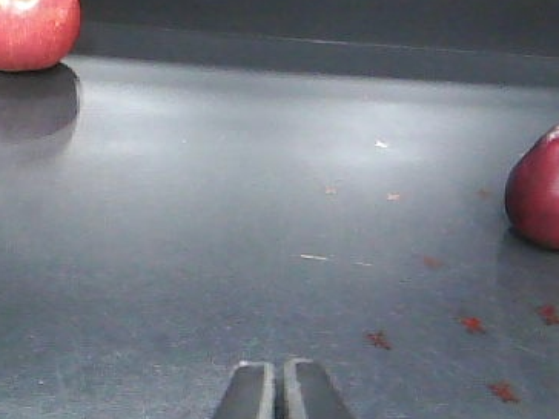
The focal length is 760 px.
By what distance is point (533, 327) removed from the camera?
48.2 centimetres

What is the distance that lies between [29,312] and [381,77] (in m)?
0.45

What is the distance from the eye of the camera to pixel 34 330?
431mm

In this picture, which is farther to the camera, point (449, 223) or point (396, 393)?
point (449, 223)

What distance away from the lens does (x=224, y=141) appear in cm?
62.9

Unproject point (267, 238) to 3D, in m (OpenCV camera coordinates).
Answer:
(-0.008, 0.020, 0.527)

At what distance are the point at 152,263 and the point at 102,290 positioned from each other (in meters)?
0.04

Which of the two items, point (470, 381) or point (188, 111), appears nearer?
point (470, 381)

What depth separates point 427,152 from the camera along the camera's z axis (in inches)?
25.70

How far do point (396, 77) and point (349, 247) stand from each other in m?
0.29

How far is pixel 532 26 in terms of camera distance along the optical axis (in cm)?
82.9

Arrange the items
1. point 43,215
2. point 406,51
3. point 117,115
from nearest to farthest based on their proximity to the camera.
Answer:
point 43,215 → point 117,115 → point 406,51

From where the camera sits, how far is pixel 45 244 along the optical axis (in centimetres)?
49.5

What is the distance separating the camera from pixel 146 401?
0.40 m

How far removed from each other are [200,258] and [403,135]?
253 millimetres

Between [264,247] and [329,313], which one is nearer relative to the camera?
[329,313]

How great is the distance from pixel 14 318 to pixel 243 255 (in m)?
0.15

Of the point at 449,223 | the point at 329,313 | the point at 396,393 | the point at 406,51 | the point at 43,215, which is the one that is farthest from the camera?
the point at 406,51

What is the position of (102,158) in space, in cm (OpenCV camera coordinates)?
(-13.7, -3.9, 58.6)

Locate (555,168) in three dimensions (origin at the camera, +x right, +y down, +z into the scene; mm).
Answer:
(184, -28, 512)

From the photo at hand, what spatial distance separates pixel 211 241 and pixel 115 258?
0.215 feet

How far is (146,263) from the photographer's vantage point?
0.49 meters

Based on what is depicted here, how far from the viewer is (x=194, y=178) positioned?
579 millimetres
